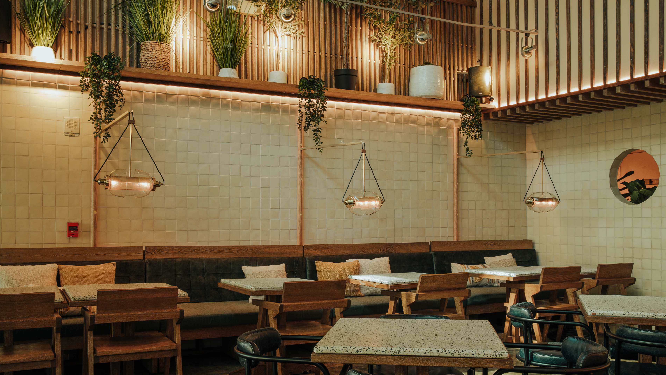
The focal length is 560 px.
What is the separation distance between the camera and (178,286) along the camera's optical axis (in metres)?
5.83

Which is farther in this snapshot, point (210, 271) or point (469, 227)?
point (469, 227)

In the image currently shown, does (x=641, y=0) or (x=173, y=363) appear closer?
(x=173, y=363)

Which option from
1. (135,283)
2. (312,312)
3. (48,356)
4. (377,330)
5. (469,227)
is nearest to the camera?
(377,330)

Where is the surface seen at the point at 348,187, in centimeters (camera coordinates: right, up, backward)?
(20, 0, -714)

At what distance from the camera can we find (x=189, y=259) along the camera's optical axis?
5.92m

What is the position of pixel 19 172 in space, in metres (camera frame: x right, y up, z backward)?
(-3.08, 0.15, -5.47)

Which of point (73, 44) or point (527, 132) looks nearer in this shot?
point (73, 44)

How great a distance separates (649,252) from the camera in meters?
6.76

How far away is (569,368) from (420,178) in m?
5.14

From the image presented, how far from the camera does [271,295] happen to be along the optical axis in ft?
15.5

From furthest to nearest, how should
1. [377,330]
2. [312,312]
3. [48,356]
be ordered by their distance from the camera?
1. [312,312]
2. [48,356]
3. [377,330]

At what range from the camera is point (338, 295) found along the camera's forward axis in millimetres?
4574

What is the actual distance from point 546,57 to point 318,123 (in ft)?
10.3

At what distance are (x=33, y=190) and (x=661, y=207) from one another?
6956mm

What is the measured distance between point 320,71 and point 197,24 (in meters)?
1.62

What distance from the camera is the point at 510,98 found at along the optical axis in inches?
301

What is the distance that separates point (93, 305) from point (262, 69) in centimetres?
378

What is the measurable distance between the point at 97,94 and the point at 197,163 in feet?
4.29

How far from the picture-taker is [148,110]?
6046 millimetres

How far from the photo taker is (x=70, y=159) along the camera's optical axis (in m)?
5.68

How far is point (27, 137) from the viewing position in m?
5.52

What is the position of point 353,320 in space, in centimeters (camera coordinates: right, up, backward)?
(11, -72, -301)
